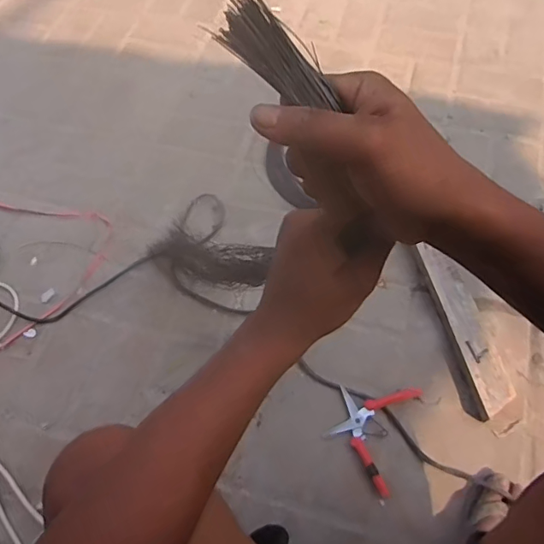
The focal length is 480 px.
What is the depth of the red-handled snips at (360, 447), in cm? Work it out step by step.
Endpoints: (416, 389), (381, 497)
Real span: about 18.9 cm
Span in pixels = sqrt((416 - 381)^2 + (497 - 389)^2) = 114 px
Depth = focal length * real span / span in pixels = 480 * 18.9 / 114 = 79.6 cm
